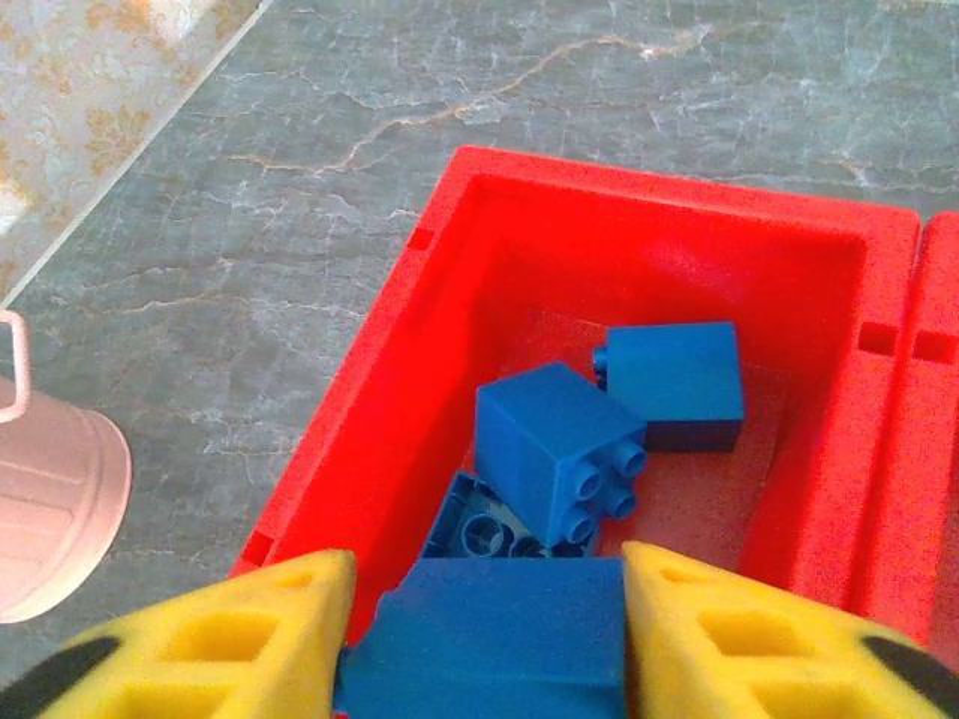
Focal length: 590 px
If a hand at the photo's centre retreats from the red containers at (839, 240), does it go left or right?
left
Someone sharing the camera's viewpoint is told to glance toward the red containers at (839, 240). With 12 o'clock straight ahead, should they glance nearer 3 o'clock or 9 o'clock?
3 o'clock
